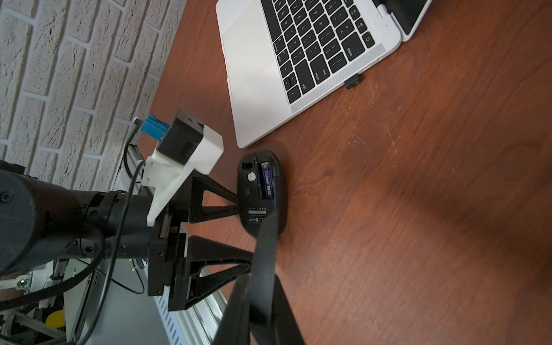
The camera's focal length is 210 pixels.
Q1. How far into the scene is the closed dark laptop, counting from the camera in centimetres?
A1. I can't find the closed dark laptop in this picture.

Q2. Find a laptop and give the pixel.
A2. (252, 61)

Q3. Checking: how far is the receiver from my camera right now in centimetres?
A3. Around 22.5cm.

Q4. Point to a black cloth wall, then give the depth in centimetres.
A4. I can't answer that: there isn't a black cloth wall in the photo.

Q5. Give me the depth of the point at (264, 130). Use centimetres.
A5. Around 29.0cm.

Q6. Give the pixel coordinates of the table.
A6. (427, 209)

